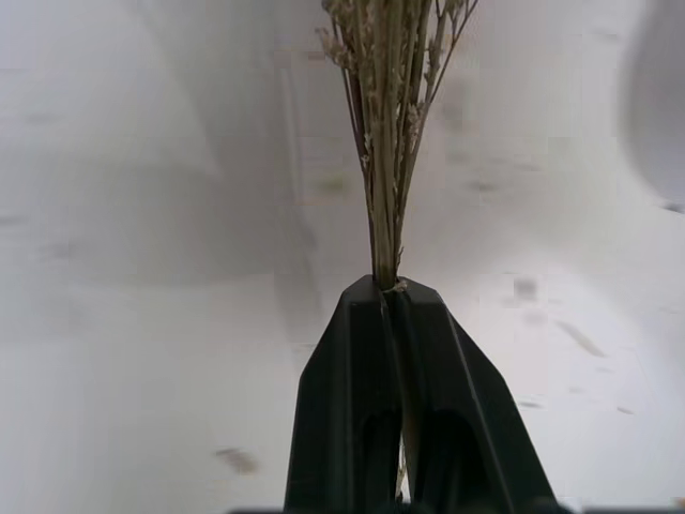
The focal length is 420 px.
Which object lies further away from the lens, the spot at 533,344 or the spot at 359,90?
the spot at 533,344
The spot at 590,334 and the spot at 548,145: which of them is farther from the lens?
the spot at 590,334
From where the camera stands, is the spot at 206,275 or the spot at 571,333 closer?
the spot at 206,275
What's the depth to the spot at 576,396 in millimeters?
about 154 mm
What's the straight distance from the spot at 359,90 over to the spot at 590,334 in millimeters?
about 126 mm
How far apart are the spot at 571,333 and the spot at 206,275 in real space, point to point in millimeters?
about 125 mm
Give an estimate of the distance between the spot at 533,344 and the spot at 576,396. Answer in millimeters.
about 30 mm
